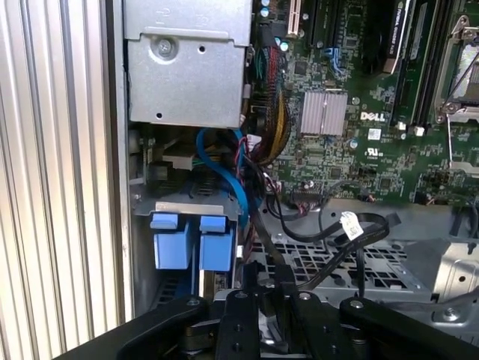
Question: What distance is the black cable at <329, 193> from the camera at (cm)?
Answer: 32.9

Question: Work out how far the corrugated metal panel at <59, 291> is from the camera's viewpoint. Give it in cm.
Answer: 38.9

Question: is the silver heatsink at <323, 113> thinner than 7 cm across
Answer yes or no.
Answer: Yes

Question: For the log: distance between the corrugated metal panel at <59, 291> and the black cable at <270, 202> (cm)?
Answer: 30.5

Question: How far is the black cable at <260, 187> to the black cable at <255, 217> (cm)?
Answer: 2.9

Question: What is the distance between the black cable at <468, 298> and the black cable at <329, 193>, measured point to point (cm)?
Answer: 15.3

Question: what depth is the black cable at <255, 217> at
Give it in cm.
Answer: 23.3

